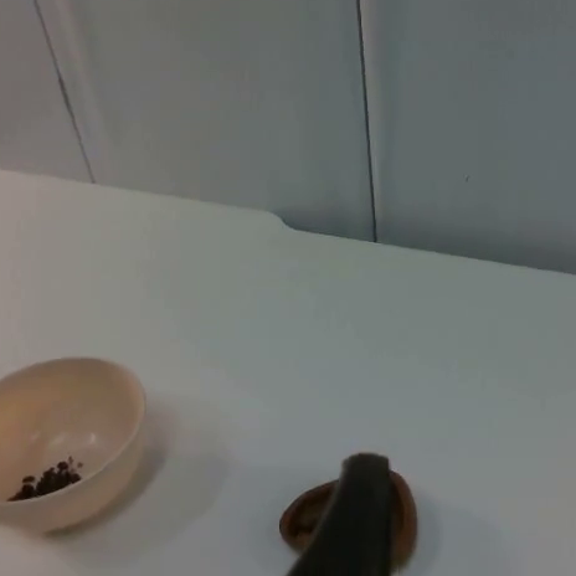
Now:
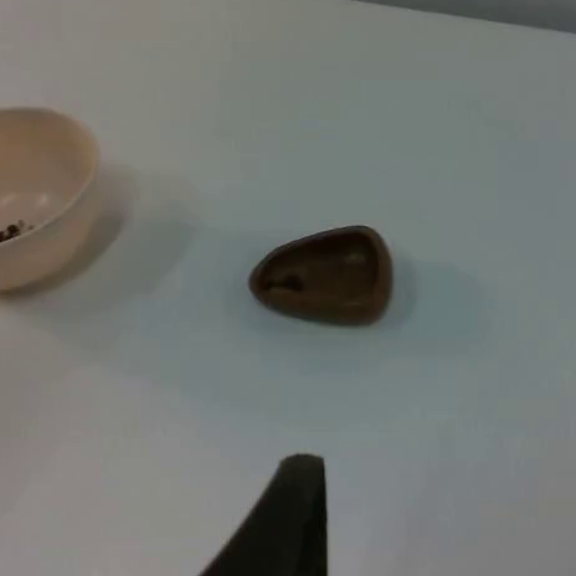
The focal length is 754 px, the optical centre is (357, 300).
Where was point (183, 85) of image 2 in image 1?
[224, 322]
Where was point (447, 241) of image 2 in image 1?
[468, 483]
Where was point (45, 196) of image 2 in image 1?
[94, 435]
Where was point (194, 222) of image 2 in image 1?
[229, 460]
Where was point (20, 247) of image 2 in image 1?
[71, 497]
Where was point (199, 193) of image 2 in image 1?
[235, 430]
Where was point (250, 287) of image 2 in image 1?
[281, 531]
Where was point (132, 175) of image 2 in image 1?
[174, 412]
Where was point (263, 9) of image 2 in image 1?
[299, 250]
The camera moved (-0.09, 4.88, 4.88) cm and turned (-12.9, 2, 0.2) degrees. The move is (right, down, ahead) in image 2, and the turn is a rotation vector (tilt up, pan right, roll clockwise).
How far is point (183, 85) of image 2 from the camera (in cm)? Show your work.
In image 1: (224, 322)
Lens distortion: small
Corrected for the turn = (224, 322) rotated by (12.9, -2, -0.2) degrees = (194, 150)
Disparity in y = 150 − 85 = 65 px
Pixels from centre = 150 − 300 = -150 px
Depth = (focal length × move down − pixels from centre × move ahead) ÷ disparity = (754 × 4.88 − (-150) × 4.88) ÷ 65 = (3679.52 − (-732)) ÷ 65 = 4411.52 ÷ 65 = 67.9 cm
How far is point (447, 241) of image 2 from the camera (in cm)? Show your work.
In image 1: (468, 483)
Lens distortion: small
Corrected for the turn = (468, 483) rotated by (12.9, -2, -0.2) degrees = (439, 309)
Disparity in y = 309 − 241 = 68 px
Pixels from centre = 309 − 300 = 9 px
Depth = (focal length × move down − pixels from centre × move ahead) ÷ disparity = (754 × 4.88 − 9 × 4.88) ÷ 68 = (3679.52 − 43.92) ÷ 68 = 3635.6 ÷ 68 = 53.5 cm
